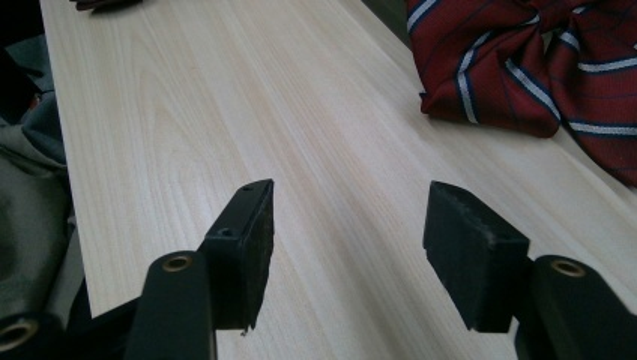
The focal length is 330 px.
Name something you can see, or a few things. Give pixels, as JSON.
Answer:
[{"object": "red striped bow tie", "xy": [525, 68]}]

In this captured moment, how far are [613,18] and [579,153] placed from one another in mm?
70

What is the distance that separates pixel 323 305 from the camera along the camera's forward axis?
15.4 centimetres

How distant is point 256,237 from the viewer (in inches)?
3.18

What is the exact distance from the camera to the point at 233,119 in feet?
0.677

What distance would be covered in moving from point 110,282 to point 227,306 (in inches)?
5.56

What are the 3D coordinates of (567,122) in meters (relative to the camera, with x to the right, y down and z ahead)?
(0.123, -0.028, 0.160)

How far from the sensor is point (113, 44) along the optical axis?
0.841ft

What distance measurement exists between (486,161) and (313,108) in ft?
0.331

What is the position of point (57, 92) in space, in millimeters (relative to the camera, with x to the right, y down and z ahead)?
(-197, -67, 246)

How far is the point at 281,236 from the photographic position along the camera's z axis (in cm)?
17.1

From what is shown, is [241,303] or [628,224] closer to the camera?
[241,303]

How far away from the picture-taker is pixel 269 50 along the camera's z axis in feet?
0.736

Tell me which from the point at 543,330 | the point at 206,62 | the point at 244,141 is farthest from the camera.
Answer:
the point at 206,62

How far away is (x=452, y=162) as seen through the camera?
171 mm

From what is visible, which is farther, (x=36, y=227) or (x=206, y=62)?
(x=36, y=227)

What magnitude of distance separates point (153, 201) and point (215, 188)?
0.127ft

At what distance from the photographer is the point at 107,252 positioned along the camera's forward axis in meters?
0.184
